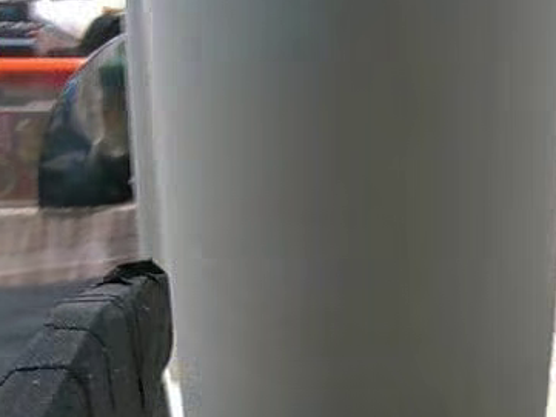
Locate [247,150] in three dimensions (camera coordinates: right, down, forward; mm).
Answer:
(-4, -7, 75)

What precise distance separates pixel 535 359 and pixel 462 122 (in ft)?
0.117

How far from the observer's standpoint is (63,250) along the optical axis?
3.849ft

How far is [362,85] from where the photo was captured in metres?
0.069

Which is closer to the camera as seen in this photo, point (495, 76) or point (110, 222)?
point (495, 76)

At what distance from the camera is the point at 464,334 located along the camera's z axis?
0.250 ft

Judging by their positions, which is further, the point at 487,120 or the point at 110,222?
the point at 110,222

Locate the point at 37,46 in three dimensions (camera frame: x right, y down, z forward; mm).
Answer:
(-454, -306, 1198)

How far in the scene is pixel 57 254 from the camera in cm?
117.3

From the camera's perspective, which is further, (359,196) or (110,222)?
(110,222)

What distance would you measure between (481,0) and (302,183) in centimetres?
2.8

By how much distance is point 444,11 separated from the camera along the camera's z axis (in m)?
0.068

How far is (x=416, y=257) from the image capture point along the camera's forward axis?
0.073 meters

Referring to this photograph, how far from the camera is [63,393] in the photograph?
0.067m

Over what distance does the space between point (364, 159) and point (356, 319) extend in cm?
1.9

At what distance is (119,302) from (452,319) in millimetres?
44

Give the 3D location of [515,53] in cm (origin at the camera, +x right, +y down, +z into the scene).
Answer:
(2.8, -1.8, 7.2)

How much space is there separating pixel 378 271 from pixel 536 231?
0.023 meters

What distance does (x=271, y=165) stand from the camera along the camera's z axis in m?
0.074

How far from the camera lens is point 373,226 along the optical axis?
0.072 metres
